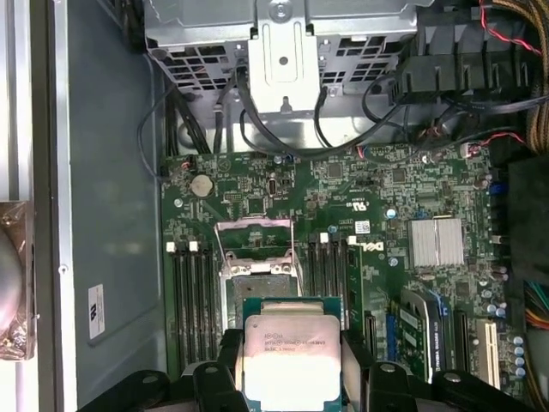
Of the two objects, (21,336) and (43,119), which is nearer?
(43,119)

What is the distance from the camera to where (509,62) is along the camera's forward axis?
24.2cm

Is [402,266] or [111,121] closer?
[111,121]

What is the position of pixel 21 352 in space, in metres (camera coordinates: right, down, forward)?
(-0.248, 0.141, 0.333)

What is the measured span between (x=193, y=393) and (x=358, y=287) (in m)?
0.204

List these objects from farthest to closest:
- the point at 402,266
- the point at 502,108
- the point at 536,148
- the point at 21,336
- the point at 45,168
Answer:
the point at 21,336 → the point at 402,266 → the point at 536,148 → the point at 502,108 → the point at 45,168

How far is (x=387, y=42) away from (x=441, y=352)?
0.227m

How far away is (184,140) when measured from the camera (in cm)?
33.4

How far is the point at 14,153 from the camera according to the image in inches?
13.70

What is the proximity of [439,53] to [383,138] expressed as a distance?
0.096m

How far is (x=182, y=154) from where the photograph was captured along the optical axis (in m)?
0.335

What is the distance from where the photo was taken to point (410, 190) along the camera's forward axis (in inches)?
12.20

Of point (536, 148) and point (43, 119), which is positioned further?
point (536, 148)

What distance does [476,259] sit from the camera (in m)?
0.306

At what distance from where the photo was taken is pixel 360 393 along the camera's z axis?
114 mm

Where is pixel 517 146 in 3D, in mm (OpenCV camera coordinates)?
(201, -52, 275)

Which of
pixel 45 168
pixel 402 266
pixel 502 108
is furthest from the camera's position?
pixel 402 266

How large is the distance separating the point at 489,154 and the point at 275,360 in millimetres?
279

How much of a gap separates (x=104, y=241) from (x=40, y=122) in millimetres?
81

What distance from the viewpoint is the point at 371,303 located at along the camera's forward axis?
0.307 metres

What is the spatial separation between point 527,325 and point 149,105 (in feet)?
1.259

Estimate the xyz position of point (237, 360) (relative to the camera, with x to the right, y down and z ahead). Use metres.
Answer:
(-0.013, 0.056, 0.126)

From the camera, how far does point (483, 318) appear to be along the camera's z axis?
11.97 inches
